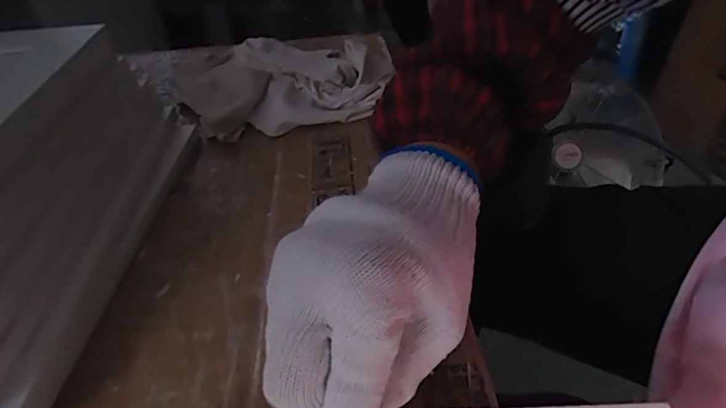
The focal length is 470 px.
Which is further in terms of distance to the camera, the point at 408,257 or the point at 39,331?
the point at 39,331

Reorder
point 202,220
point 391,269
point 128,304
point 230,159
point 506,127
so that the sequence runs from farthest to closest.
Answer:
point 230,159, point 202,220, point 128,304, point 506,127, point 391,269

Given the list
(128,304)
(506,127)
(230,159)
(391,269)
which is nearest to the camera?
(391,269)

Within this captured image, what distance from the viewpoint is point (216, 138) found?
419mm

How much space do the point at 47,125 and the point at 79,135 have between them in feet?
0.08

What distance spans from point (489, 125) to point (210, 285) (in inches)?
7.56

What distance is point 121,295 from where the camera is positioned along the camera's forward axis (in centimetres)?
29.3

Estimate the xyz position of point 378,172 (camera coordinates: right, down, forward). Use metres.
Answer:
(0.008, -0.016, 0.243)

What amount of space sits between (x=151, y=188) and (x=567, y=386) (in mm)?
405

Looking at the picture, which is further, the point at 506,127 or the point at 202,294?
the point at 202,294

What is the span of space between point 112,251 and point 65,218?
3.5 cm

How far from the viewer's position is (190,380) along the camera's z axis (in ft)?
0.79

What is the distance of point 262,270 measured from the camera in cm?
30.2

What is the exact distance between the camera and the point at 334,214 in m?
0.21

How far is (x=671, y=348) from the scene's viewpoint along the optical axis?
304 millimetres

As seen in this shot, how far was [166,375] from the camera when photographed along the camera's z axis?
0.24m

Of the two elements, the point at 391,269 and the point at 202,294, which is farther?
the point at 202,294

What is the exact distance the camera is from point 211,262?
0.31 m

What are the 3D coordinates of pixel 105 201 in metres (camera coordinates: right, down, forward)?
(-0.184, -0.002, 0.335)

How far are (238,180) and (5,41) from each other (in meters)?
0.20

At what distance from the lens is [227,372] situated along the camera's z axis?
24.5cm

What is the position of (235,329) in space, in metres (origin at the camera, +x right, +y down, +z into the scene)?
(-0.073, 0.071, 0.267)

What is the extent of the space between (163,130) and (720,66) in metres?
1.65
